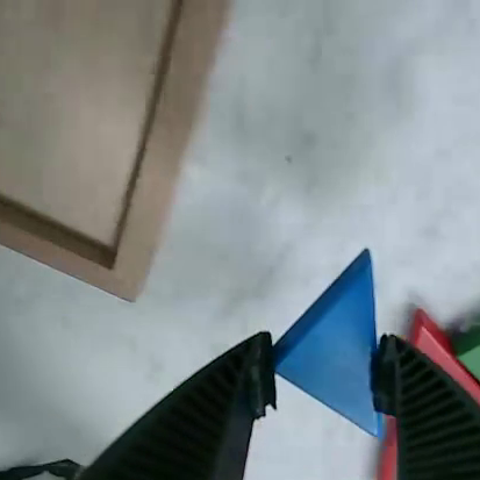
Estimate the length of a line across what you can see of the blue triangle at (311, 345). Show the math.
Actual size ≈ 2.6 cm
Edge pixels: (274, 348), (376, 342)
Size in the image = √((376 - 274)² + (348 - 342)²) = 102 px
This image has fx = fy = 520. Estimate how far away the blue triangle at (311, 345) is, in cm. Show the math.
Depth = focal length · actual size / size in the image = 520 · 2.6 / 102 = 13.3 cm
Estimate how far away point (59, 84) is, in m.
0.141
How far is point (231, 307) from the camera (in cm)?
17.9
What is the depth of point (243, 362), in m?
0.116
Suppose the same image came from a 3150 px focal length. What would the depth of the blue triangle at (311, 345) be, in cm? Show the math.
Depth = focal length · actual size / size in the image = 3150 · 2.6 / 102 = 80.3 cm
